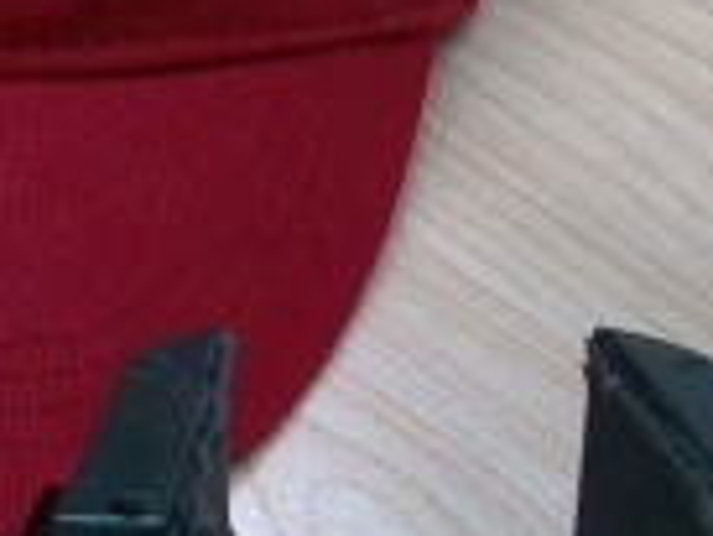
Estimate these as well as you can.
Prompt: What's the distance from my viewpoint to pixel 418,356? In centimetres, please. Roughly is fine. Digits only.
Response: 18

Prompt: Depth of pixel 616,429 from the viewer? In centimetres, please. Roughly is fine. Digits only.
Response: 9

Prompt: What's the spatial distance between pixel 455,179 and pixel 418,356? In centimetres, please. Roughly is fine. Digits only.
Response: 4

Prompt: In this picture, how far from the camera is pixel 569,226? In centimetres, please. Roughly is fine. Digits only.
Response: 20

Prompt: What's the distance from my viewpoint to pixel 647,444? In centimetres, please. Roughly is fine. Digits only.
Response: 9

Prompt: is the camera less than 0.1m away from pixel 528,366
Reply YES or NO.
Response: NO.

